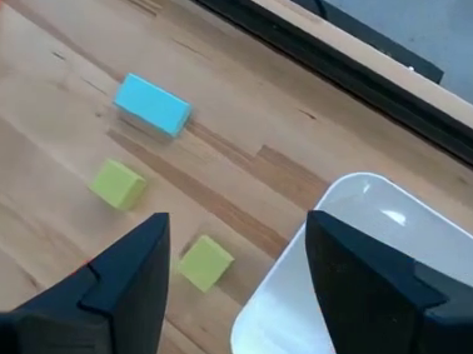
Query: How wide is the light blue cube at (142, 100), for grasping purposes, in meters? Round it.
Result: That'd be about 0.03 m.
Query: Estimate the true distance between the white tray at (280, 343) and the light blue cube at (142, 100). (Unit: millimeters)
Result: Somewhere around 224 mm.
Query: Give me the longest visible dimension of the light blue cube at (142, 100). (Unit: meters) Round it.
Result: About 0.07 m, I think.
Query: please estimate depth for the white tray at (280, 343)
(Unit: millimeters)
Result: About 311 mm.
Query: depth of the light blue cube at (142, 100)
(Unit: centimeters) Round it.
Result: Its depth is about 35 cm.
